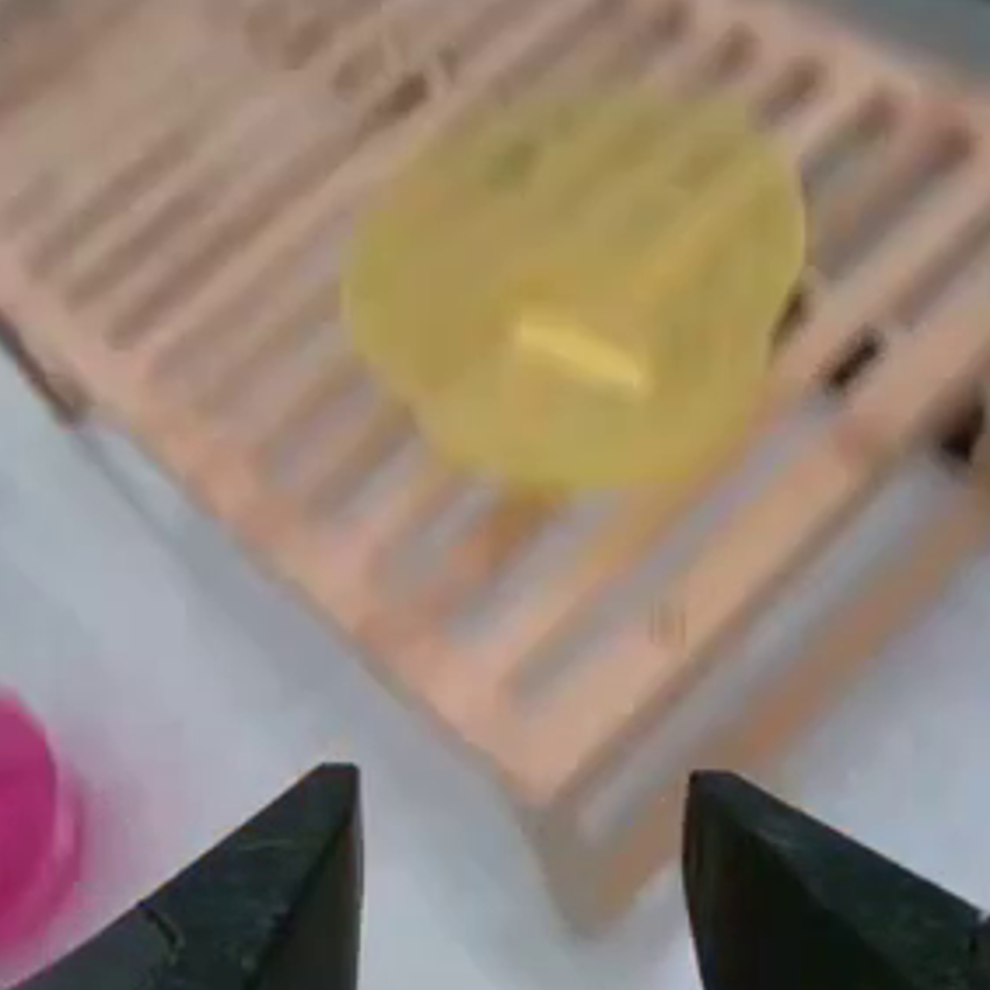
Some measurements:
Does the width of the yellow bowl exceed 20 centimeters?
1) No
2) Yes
1
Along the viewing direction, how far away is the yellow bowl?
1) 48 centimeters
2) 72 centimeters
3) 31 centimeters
3
